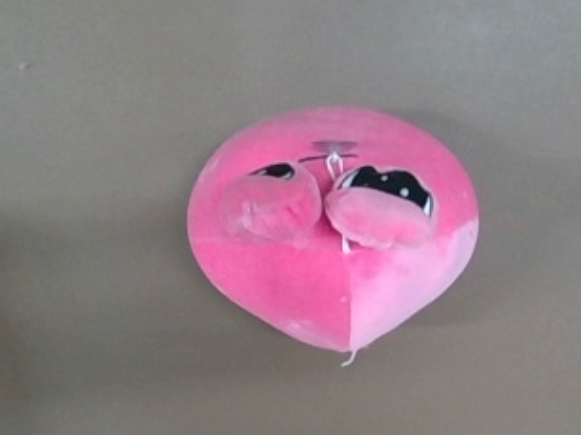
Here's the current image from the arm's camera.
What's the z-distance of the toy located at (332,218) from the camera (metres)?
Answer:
0.369 metres
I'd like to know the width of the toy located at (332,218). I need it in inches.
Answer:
6.2 inches
